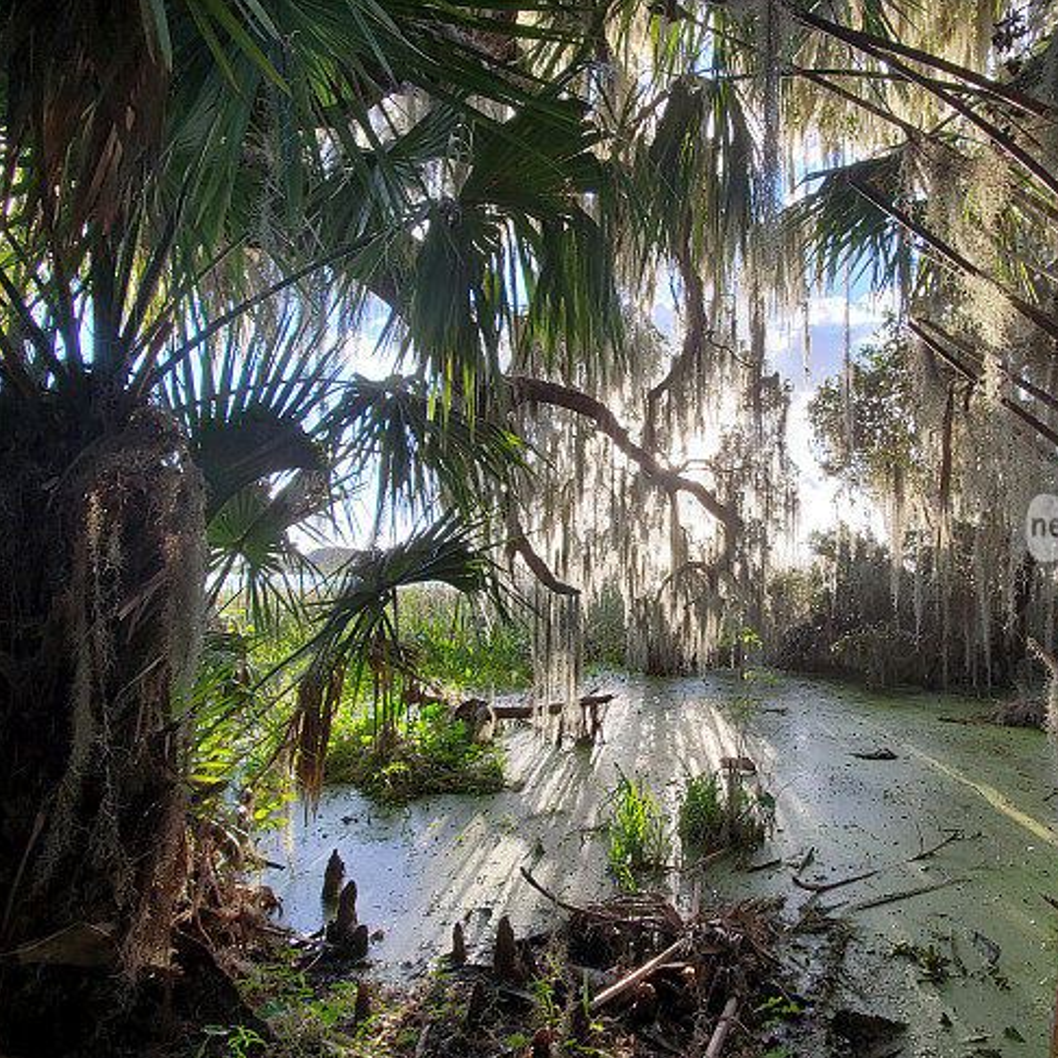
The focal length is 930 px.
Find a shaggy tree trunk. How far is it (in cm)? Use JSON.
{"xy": [53, 712], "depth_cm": 240.7}
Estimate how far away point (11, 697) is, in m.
2.381
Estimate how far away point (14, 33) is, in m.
1.779
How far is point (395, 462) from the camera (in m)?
3.334
